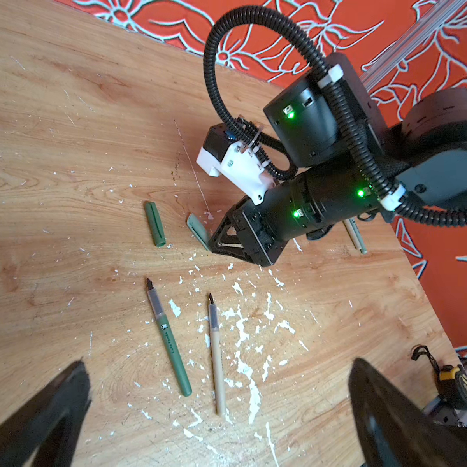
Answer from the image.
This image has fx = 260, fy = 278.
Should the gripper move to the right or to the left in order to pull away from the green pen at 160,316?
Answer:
Right.
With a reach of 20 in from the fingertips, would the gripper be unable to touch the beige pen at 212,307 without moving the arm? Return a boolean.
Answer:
False
